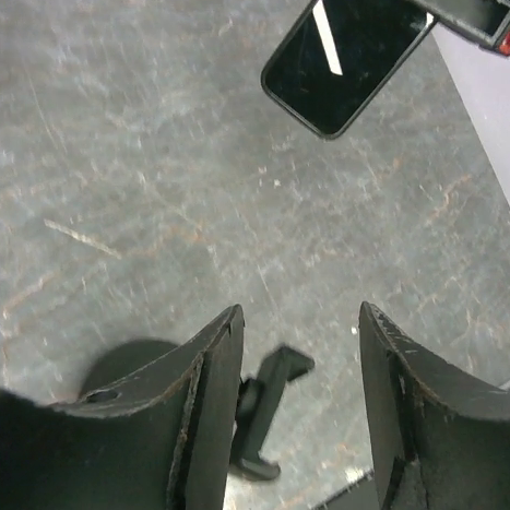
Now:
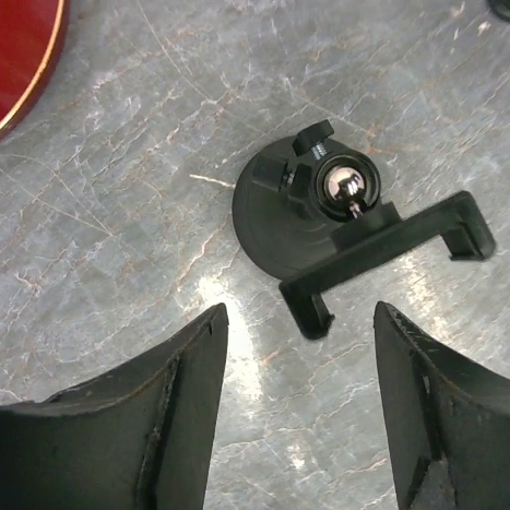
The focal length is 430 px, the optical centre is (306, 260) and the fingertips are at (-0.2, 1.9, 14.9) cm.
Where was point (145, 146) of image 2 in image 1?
[8, 192]
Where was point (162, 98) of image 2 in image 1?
[35, 161]
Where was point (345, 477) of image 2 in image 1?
out of view
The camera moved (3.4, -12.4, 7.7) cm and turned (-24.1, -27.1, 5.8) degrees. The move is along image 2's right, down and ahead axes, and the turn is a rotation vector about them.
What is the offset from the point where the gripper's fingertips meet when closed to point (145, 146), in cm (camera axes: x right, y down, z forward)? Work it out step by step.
Match in image 1: (8, 192)
Lens distortion: small
Without the rotation = (8, 192) rotated by (24.1, 27.1, -5.8) degrees = (216, 34)
Parallax in y = 34 - 146 = -112 px
Pixels from centre = 34 - 260 = -226 px
Depth = (focal length · move down - pixels from centre · move ahead) / parallax = (430 · (-12.4) - (-226) · 7.7) / (-112) = (-5332 - (-1740.2)) / (-112) = -3591.8 / (-112) = 32.1 cm
Right of the camera = (x - centre x) · depth / focal length = (145 - 306) · 32.1 / 430 = -12.0 cm
Down from the camera = (y - centre y) · depth / focal length = (146 - 260) · 32.1 / 430 = -8.5 cm
From the fingertips = (right, down, depth) - fingertips = (-12.0, -8.5, 32.1) - (-0.2, 1.9, 14.9) = (-11.8, -10.4, 17.2) cm
Between the fingers? no
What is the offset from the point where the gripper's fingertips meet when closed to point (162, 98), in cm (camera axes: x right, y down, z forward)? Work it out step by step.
Match in image 1: (35, 161)
Lens distortion: small
Without the rotation = (35, 161) rotated by (24.1, 27.1, -5.8) degrees = (229, -6)
Parallax in y = -6 - 98 = -104 px
Pixels from centre = -6 - 260 = -266 px
Depth = (focal length · move down - pixels from centre · move ahead) / parallax = (430 · (-12.4) - (-266) · 7.7) / (-104) = (-5332 - (-2048.2)) / (-104) = -3283.8 / (-104) = 31.6 cm
Right of the camera ≈ -10.7 cm
Down from the camera ≈ -12.0 cm
From the fingertips = (right, down, depth) - fingertips = (-10.7, -12.0, 31.6) - (-0.2, 1.9, 14.9) = (-10.5, -13.9, 16.7) cm
Between the fingers? no
